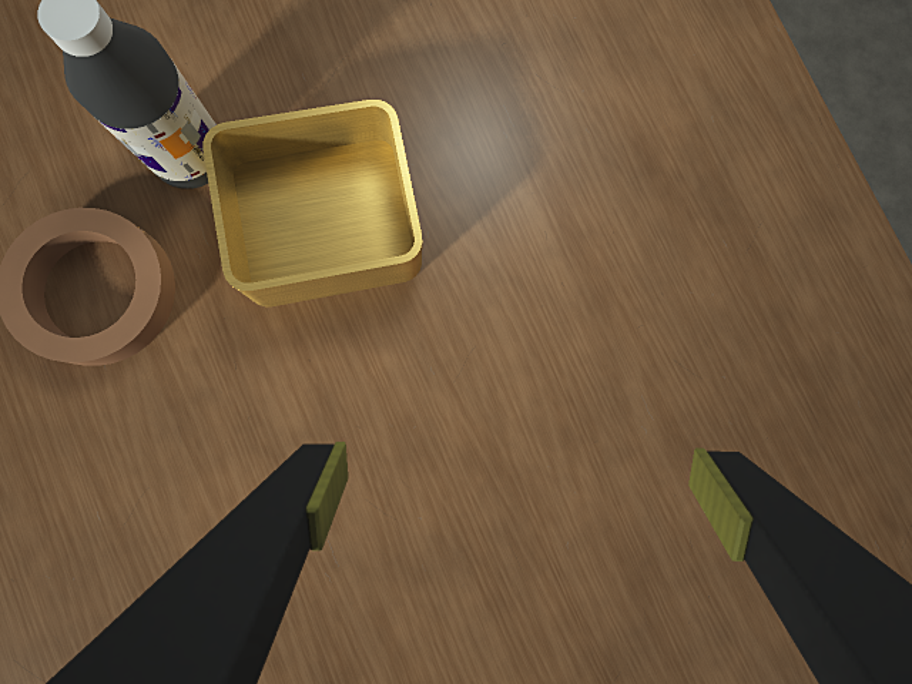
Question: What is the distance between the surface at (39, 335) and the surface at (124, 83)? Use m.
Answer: 0.187

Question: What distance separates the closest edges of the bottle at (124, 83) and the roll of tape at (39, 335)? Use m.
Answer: 0.040

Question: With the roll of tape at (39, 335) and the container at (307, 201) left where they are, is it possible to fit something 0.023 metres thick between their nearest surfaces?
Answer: yes

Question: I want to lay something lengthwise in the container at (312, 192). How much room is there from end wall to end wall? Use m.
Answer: 0.123

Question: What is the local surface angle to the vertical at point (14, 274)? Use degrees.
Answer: 89

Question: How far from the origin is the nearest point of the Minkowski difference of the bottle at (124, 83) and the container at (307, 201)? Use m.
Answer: 0.006

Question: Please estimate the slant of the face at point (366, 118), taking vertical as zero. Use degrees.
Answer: 0

